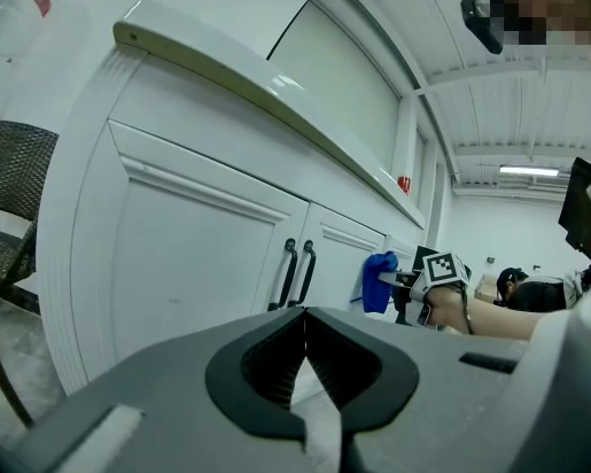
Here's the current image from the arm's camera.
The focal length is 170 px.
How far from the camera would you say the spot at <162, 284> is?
18.3 cm
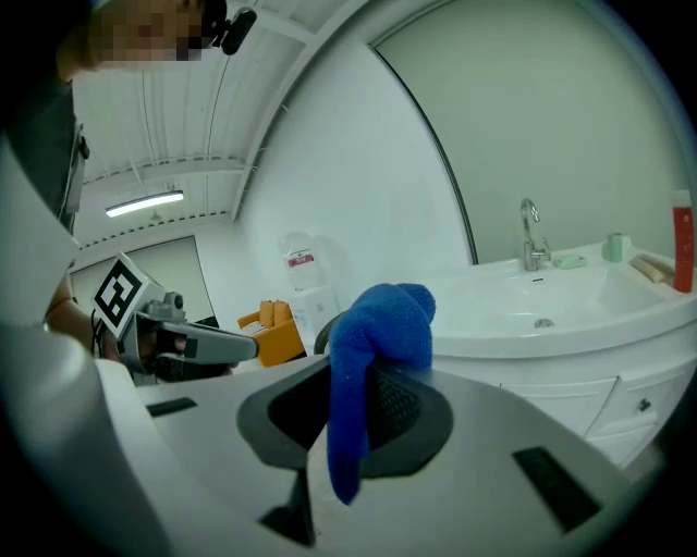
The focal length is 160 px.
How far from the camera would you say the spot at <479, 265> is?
61.3 cm
